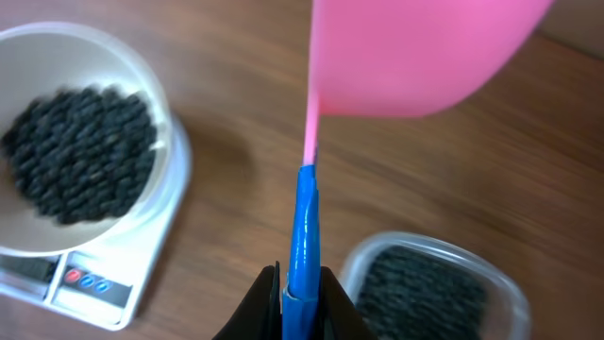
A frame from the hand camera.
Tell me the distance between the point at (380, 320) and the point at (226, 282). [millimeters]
158 mm
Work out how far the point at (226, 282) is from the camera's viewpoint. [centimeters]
That's 31.8 cm.
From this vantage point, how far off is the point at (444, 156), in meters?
I'd estimate 0.351 m.
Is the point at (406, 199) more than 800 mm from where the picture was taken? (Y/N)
N
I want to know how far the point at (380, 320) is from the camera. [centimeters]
Somewhere near 28.0 cm.
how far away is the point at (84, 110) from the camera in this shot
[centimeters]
The depth is 27.0 cm.
